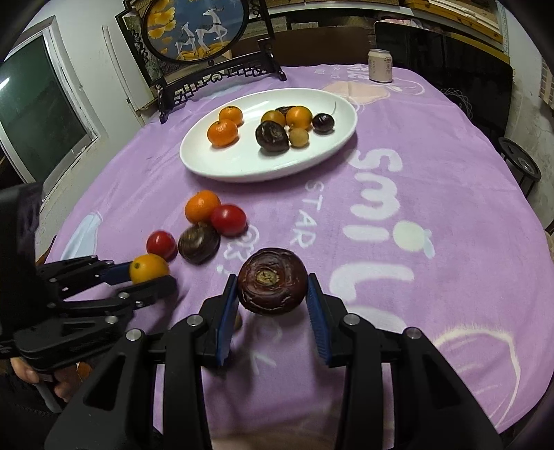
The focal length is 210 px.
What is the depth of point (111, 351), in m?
0.049
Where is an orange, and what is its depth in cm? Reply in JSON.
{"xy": [199, 208], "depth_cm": 19.4}
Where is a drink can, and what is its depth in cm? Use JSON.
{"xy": [380, 60], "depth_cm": 35.2}
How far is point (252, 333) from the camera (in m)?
0.141
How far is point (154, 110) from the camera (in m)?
1.298
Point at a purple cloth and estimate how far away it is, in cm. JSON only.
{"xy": [416, 225], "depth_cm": 16.2}
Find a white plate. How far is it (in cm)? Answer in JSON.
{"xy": [237, 163], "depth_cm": 26.4}
